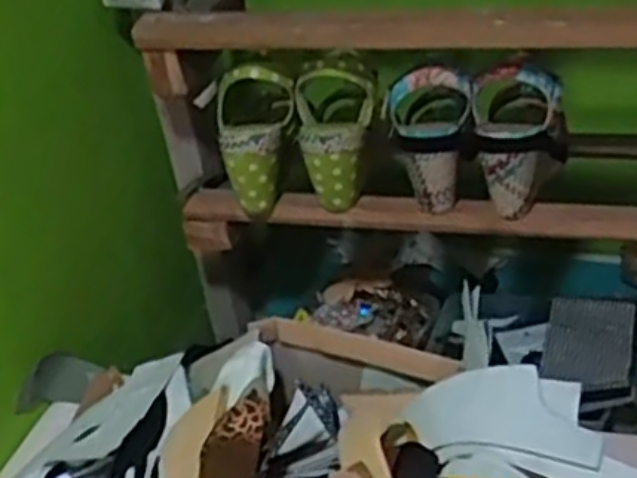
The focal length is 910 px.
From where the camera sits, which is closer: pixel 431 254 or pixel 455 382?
pixel 455 382

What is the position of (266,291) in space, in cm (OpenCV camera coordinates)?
(-6.7, 6.8, 117.4)

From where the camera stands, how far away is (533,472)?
0.588 meters

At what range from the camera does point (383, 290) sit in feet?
3.578

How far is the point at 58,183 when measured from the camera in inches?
37.89

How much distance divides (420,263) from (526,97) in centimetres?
36.2

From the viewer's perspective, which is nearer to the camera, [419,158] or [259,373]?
[259,373]

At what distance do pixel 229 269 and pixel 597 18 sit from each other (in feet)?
1.890

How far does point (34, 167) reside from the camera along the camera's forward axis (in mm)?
937

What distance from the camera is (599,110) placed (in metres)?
1.147

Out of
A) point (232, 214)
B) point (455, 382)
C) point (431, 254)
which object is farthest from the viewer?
point (431, 254)

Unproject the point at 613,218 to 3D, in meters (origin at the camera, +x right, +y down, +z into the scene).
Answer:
(0.270, -0.018, 0.820)

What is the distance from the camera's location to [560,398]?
0.614 m

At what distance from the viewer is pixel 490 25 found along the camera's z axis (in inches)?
29.98

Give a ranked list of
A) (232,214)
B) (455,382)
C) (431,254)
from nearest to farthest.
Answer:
(455,382), (232,214), (431,254)

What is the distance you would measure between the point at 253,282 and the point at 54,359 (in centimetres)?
31.4

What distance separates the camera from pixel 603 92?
1103 mm

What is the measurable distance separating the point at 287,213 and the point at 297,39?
18.7 centimetres

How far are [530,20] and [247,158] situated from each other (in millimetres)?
300

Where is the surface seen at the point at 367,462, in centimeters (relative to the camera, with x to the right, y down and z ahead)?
(3.3, 15.3, 61.9)

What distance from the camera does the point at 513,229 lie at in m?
0.871

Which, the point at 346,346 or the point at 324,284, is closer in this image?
the point at 346,346

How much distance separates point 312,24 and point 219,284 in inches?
17.13
